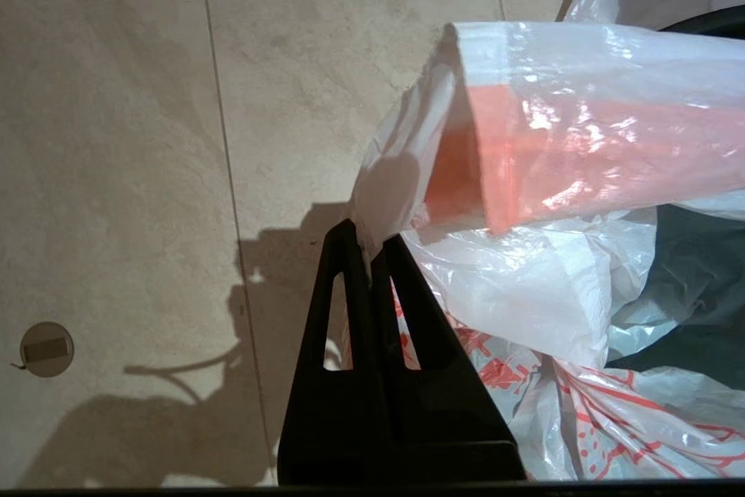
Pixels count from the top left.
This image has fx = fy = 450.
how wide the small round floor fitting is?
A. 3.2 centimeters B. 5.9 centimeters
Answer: B
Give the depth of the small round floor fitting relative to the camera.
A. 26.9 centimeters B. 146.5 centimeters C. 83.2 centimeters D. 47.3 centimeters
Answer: D
